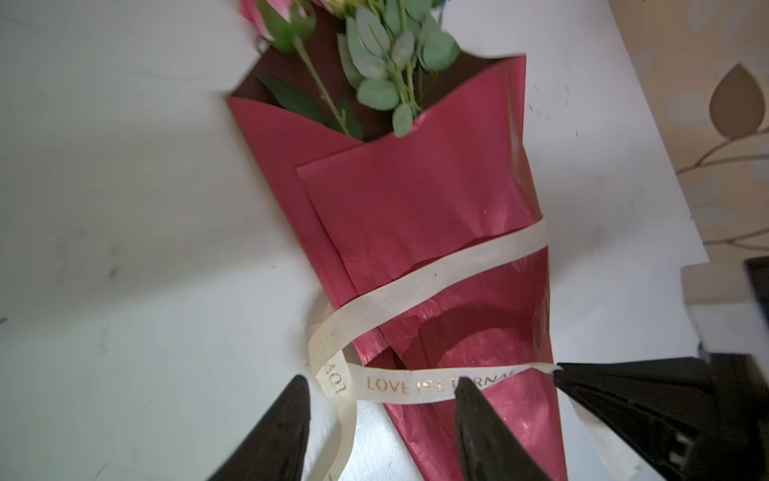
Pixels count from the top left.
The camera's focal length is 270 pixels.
What's the depth of the shiny red wrapping sheet at (385, 204) in this frame? Measure in cm. Just the number.
24.0
aim check on the cream printed ribbon at (348, 381), tolerance 5 centimetres
(Y/N)
N
Exercise: find the lateral displacement from the fingertips to the shiny red wrapping sheet at (385, 204). Measure in cm. Just the number. Count left as positive.
-0.5
